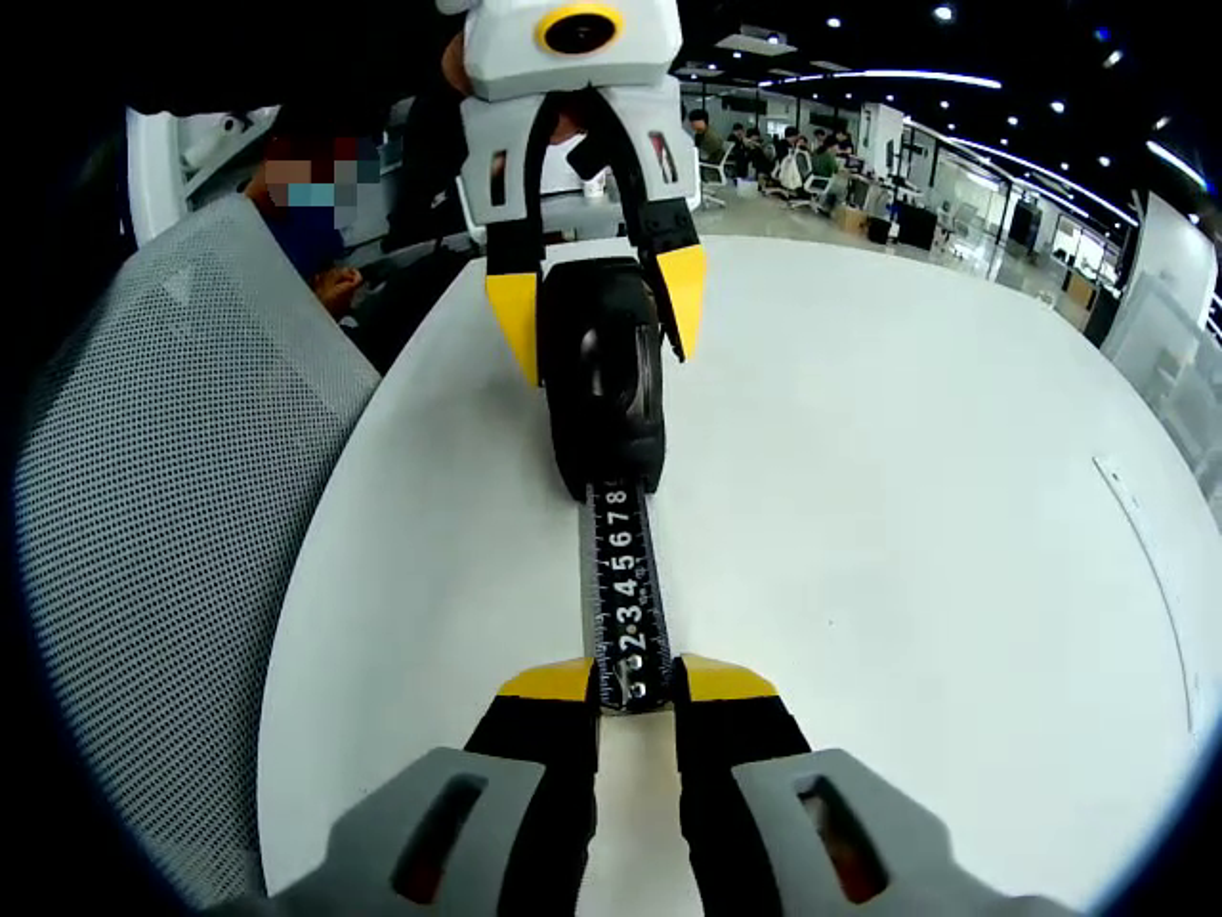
Along the camera's viewing axis, the black tape measure @ x=631, y=621 is 12.0 centimeters out.
A grasp on the black tape measure @ x=631, y=621 requires a jaw opening of about 2.1 centimeters.
